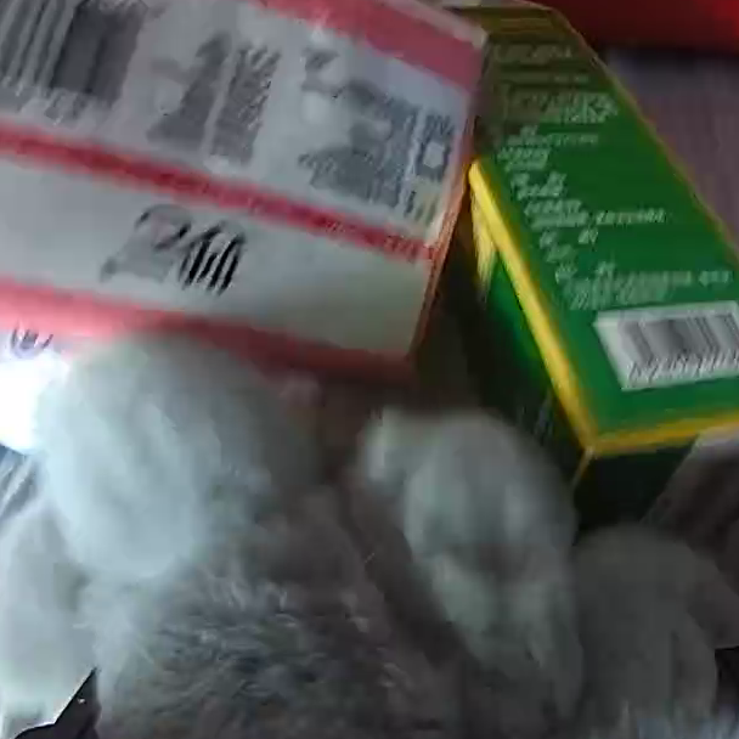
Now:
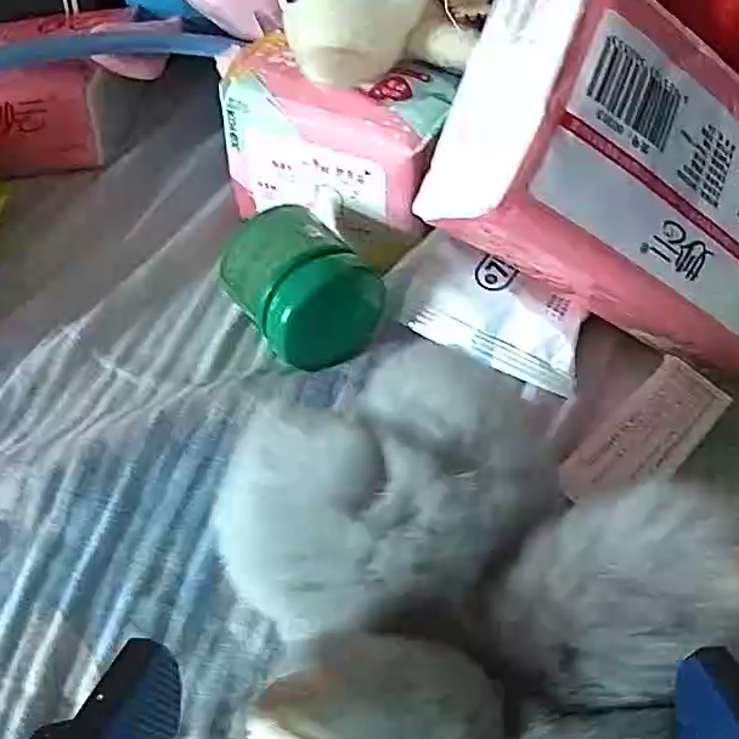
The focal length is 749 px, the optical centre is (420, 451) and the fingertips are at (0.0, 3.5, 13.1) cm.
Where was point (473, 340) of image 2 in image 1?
[27, 425]
